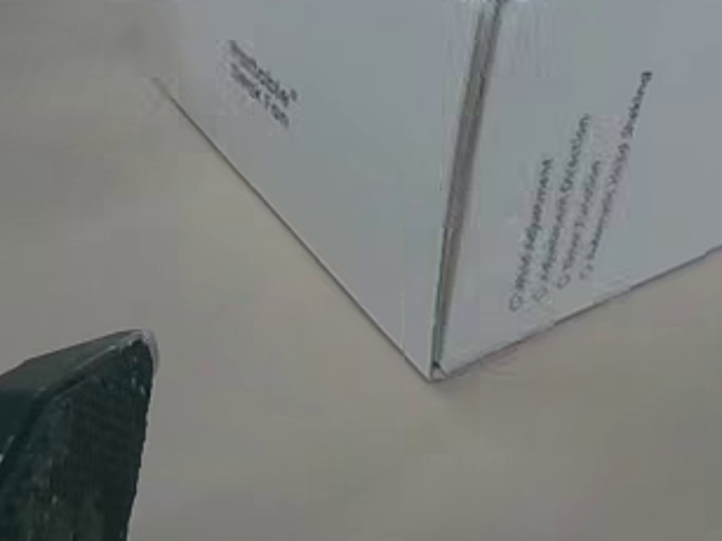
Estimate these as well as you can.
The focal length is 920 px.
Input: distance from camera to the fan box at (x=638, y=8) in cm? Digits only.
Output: 16.2
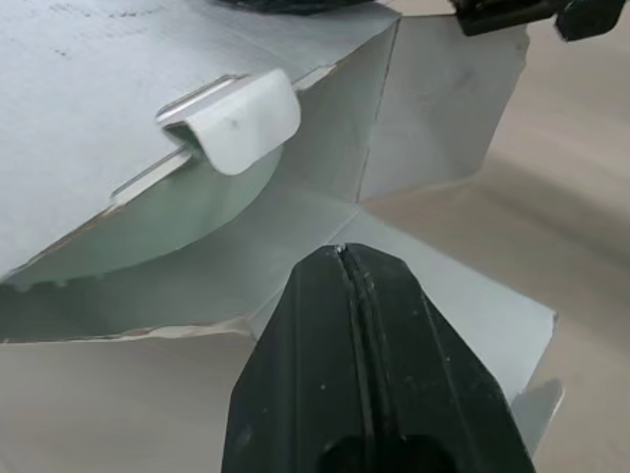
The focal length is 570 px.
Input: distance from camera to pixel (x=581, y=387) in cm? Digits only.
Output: 18.7
